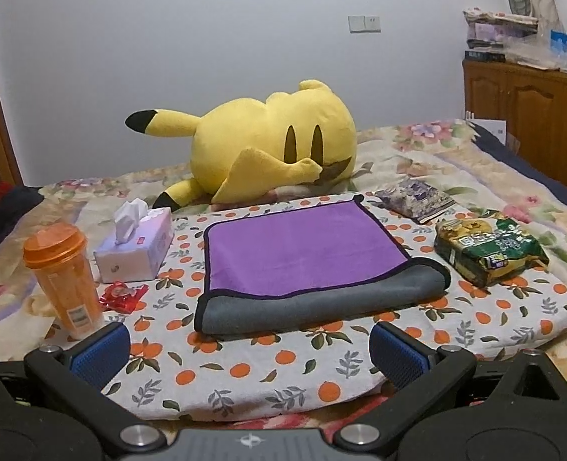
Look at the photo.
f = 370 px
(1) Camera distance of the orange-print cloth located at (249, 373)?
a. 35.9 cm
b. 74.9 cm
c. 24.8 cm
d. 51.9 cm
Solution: a
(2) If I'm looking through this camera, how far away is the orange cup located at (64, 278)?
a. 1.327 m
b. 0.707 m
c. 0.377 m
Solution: c
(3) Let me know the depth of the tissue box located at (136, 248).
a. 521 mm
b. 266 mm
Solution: a
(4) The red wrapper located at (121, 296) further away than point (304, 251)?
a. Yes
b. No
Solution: b
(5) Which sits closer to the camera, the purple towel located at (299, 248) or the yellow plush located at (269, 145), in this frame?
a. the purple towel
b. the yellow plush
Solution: a
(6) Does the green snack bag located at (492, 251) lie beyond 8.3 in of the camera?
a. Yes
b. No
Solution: a
